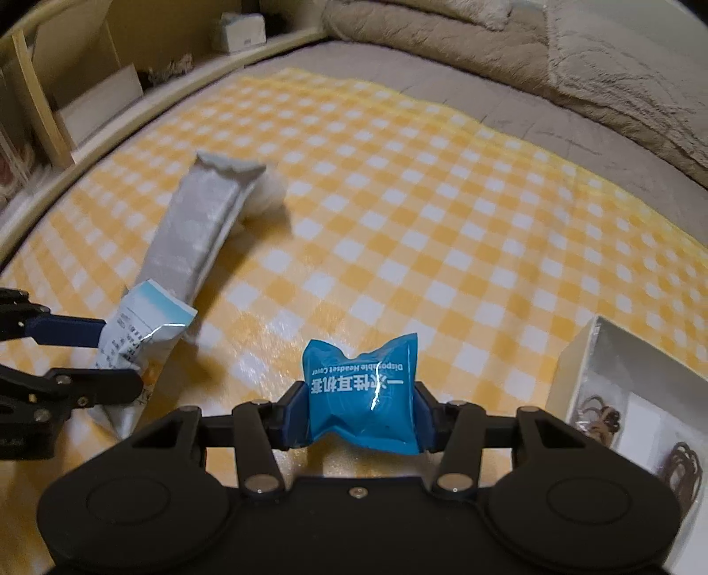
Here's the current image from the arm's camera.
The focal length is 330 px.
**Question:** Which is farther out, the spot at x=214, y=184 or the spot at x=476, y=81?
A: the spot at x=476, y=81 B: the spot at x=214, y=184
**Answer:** A

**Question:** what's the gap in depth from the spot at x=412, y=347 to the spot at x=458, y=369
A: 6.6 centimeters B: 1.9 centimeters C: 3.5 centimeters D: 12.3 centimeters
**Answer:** A

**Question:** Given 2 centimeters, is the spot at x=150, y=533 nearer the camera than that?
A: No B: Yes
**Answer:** A

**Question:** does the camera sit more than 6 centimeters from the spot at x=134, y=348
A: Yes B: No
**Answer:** A

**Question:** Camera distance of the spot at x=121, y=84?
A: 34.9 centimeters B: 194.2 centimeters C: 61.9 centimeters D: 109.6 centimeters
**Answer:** A

